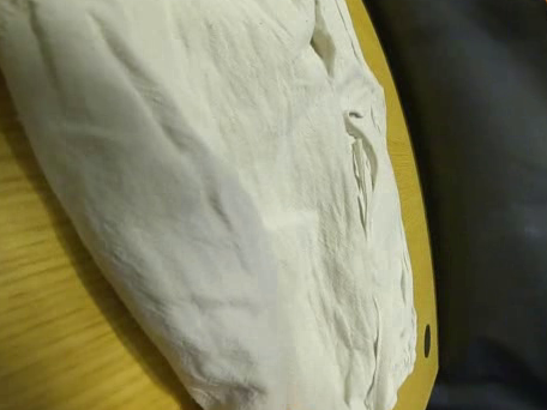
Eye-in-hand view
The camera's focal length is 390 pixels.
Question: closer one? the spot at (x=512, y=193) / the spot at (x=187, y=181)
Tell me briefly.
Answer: the spot at (x=187, y=181)

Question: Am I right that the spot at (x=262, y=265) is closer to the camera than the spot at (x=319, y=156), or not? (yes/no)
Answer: yes

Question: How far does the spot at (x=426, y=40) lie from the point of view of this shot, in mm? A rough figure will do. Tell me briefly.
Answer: Close to 615 mm.

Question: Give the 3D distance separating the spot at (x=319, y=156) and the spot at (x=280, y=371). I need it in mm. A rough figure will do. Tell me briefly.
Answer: I'd say 109 mm.

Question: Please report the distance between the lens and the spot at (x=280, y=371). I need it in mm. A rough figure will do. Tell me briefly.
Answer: Approximately 116 mm.

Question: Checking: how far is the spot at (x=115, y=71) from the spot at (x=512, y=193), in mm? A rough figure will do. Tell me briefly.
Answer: It comes to 673 mm.

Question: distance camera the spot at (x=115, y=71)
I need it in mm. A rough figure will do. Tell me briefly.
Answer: It's about 86 mm away.

